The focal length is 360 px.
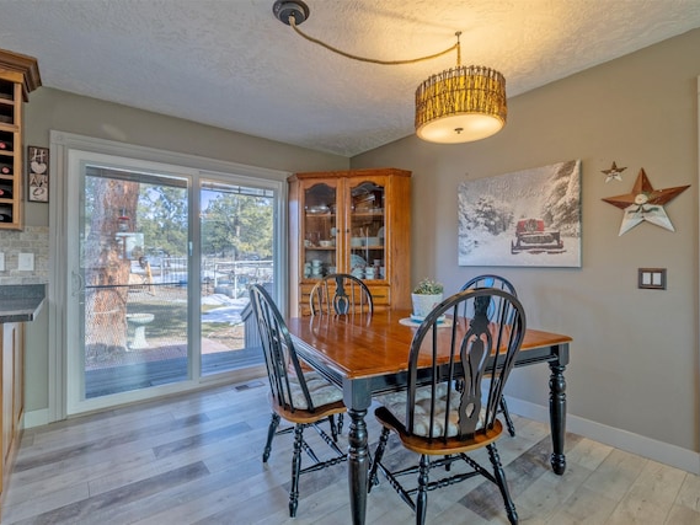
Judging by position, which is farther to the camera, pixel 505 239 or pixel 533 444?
pixel 505 239

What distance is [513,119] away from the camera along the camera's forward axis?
2630 millimetres

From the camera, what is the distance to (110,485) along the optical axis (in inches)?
69.9

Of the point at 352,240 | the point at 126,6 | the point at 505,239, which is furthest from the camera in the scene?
the point at 352,240

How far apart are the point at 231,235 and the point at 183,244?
445mm

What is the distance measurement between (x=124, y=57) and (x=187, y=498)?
240 cm

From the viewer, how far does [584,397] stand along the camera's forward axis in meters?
2.29

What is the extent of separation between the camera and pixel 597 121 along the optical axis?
7.27ft

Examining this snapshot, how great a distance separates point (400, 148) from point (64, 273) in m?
2.95

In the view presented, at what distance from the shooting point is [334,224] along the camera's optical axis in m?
3.48

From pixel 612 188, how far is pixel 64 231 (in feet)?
11.7

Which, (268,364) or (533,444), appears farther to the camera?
(533,444)

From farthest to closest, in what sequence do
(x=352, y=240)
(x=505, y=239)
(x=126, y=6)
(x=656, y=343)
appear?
1. (x=352, y=240)
2. (x=505, y=239)
3. (x=656, y=343)
4. (x=126, y=6)

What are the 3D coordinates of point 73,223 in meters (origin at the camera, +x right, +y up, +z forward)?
(-1.96, 0.28, 2.53)

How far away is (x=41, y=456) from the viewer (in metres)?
2.02

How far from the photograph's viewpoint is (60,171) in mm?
2462

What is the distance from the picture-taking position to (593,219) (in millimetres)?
2234

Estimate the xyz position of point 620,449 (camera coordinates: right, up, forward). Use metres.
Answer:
(1.58, -1.09, 2.11)

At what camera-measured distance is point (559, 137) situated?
2391mm

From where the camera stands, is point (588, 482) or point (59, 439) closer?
point (588, 482)

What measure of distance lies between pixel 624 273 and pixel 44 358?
376 centimetres

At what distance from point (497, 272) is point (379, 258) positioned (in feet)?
3.58

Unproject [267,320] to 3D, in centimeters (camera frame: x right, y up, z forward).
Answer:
(-39, -27, 167)
